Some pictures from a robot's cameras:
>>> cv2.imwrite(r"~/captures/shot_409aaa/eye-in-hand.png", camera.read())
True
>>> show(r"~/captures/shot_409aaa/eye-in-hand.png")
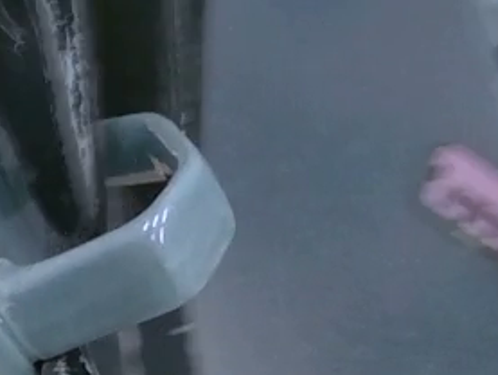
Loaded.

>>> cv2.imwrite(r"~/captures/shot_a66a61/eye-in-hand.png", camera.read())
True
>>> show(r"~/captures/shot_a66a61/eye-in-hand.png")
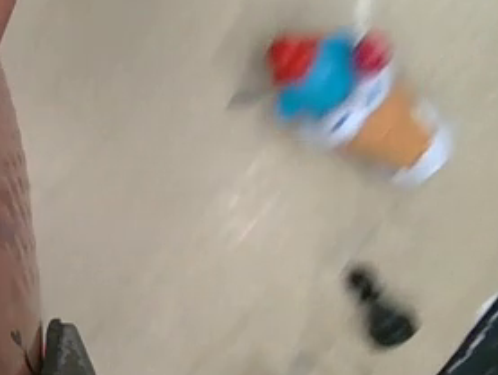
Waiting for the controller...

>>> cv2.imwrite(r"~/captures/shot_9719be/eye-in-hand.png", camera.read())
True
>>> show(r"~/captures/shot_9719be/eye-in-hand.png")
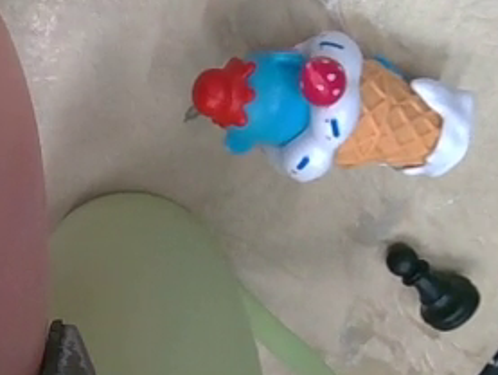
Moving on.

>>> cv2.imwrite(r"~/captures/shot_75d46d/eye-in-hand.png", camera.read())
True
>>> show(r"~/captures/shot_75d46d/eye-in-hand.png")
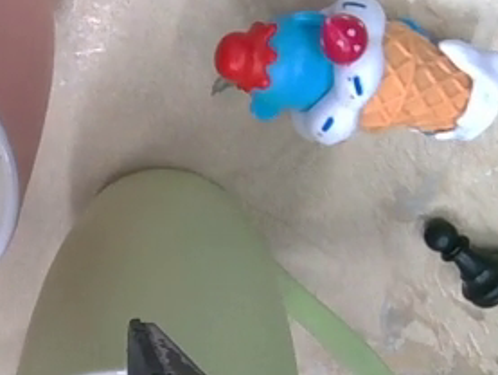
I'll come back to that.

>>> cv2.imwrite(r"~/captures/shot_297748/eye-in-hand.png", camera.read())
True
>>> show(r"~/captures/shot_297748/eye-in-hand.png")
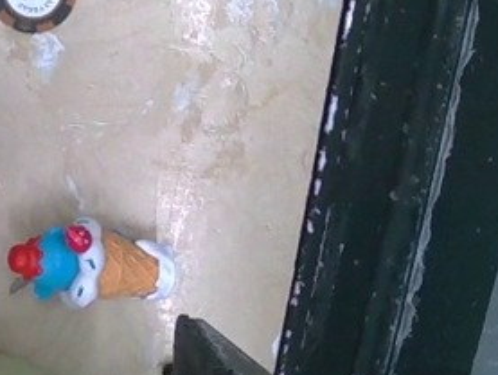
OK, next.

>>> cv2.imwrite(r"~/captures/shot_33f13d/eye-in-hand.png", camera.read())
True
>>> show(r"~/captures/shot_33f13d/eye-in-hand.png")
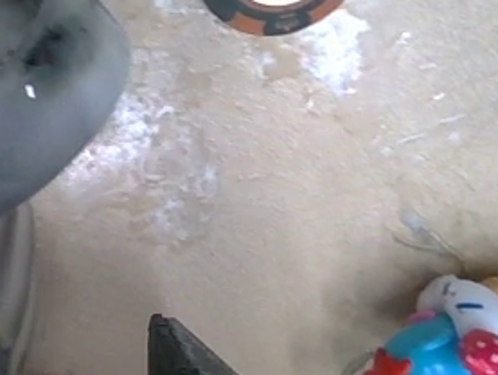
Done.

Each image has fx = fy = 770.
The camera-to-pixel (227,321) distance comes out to 22.6 centimeters.
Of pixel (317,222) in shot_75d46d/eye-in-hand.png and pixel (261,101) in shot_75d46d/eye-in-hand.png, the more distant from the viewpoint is pixel (317,222) in shot_75d46d/eye-in-hand.png.
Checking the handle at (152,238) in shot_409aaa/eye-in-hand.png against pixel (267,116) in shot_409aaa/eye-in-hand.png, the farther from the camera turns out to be pixel (267,116) in shot_409aaa/eye-in-hand.png.
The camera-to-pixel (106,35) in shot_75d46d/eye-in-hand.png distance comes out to 23.8 centimeters.
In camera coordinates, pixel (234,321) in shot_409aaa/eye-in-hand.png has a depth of 58.3 centimeters.
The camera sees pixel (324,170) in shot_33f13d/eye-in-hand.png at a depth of 20.7 centimeters.
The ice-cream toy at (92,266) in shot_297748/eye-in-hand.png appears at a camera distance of 33.0 centimeters.
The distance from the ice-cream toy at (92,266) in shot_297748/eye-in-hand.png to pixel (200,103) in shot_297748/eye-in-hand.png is 9.6 centimeters.
